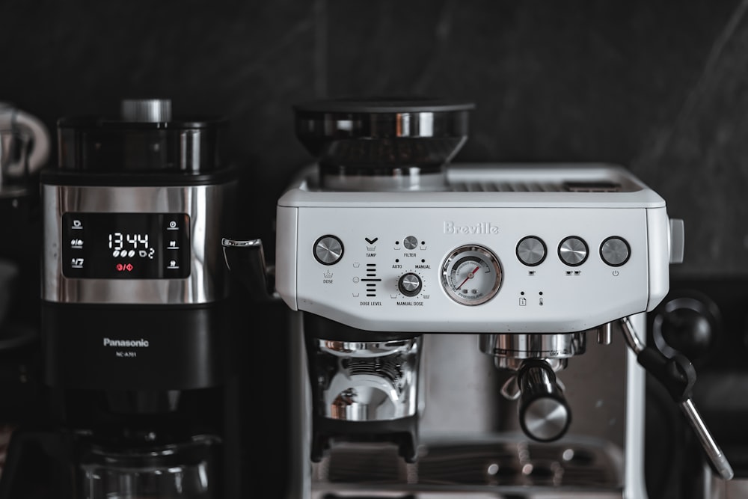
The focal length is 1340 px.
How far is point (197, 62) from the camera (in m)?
1.36
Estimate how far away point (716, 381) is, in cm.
136.8
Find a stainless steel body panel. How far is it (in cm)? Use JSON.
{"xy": [138, 202], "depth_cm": 109.9}
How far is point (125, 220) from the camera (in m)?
1.10
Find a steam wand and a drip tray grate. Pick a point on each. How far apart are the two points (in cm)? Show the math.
Steam wand: pixel (678, 390), depth ≈ 105.2 cm
Drip tray grate: pixel (472, 466), depth ≈ 119.9 cm
Gap in the image plane ≈ 17.2 cm
Depth gap = 119.9 - 105.2 = 14.7 cm
Total distance = √(gap in the image plane² + depth gap²) = √(17.2² + 14.7²) = 22.6 cm
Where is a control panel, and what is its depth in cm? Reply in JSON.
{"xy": [473, 266], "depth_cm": 105.6}
